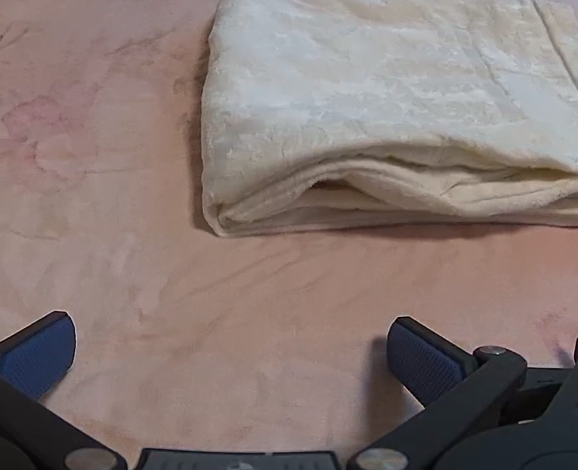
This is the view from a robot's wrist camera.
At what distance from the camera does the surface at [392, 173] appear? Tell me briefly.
I'd estimate 18.0 cm.
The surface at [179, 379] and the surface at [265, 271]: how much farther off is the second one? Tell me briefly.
by 3.6 cm
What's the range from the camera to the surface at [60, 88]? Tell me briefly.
About 26.2 cm from the camera.
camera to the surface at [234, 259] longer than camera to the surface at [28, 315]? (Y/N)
Y
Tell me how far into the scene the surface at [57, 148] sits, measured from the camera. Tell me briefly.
Estimated at 22.2 cm.
